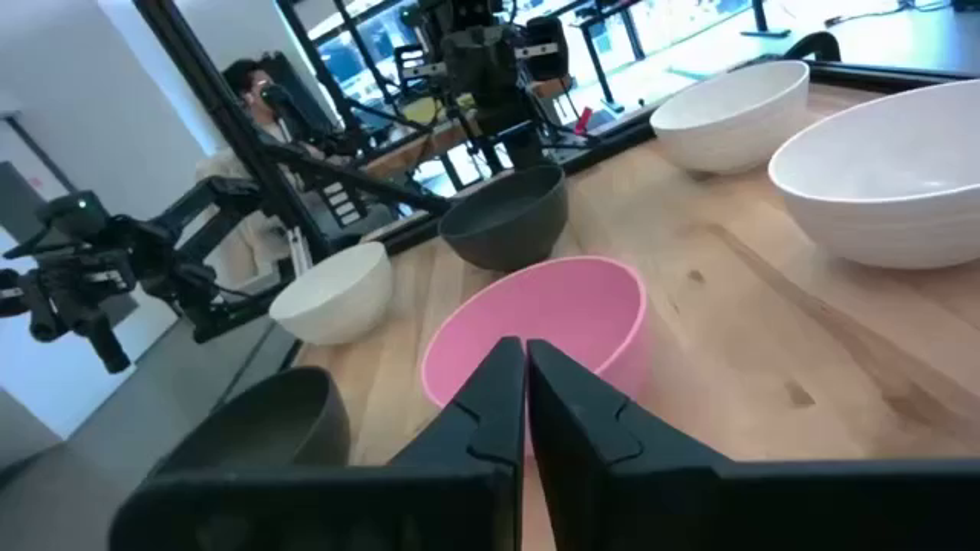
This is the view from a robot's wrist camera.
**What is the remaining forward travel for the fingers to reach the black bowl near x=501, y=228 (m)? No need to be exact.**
0.36 m

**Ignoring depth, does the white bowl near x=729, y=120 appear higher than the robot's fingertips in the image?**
yes

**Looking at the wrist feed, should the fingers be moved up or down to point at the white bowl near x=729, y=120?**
up

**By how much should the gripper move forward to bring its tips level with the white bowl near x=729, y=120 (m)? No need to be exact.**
0.37 m

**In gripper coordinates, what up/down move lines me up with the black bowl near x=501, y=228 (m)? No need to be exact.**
0.07 m down

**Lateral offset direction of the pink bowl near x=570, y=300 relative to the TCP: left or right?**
right

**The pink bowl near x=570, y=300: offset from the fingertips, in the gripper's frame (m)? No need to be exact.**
0.05 m right, 0.09 m down and 0.24 m forward

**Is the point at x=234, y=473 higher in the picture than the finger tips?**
no

